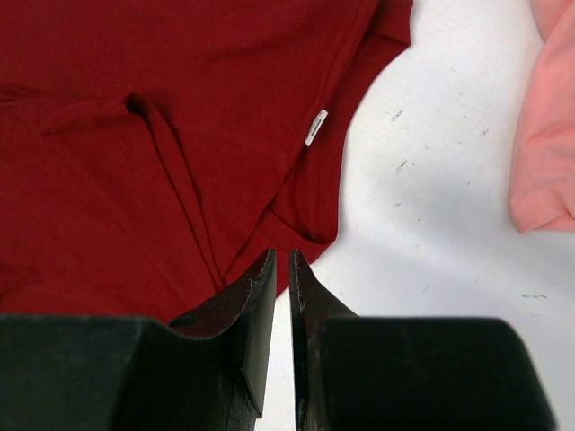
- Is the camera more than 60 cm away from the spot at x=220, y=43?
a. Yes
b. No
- b
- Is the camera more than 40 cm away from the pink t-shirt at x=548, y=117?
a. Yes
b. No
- b
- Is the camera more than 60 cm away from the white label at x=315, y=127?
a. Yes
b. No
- b
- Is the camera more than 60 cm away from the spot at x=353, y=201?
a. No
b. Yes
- a
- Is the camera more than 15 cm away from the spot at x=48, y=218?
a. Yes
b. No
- a
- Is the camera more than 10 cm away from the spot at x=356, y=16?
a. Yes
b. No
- a
